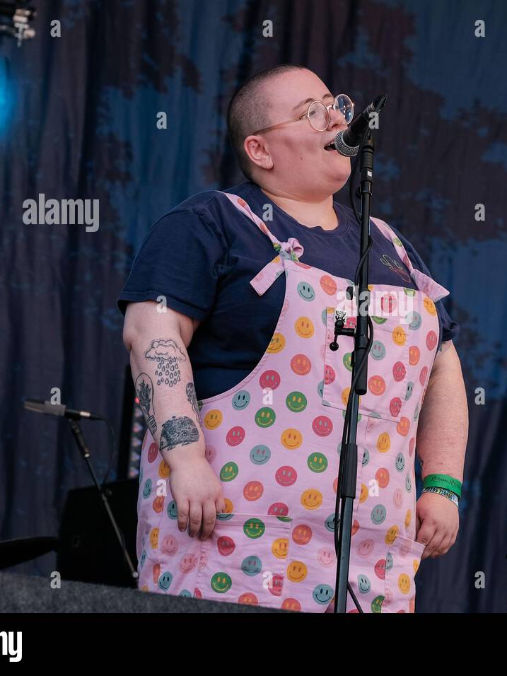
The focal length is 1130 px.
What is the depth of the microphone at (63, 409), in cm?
383.2
